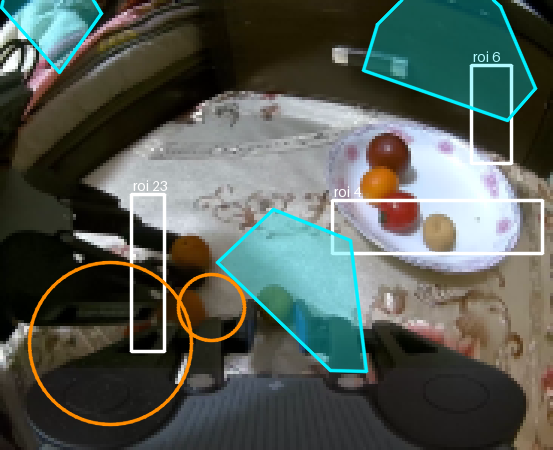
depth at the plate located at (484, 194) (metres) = 0.178
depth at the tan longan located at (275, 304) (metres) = 0.131
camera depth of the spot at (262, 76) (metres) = 0.321
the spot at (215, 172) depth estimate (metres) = 0.256
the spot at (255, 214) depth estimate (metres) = 0.217
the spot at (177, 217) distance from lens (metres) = 0.225
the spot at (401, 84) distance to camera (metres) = 0.231
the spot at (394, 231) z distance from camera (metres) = 0.177
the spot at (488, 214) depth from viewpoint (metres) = 0.167
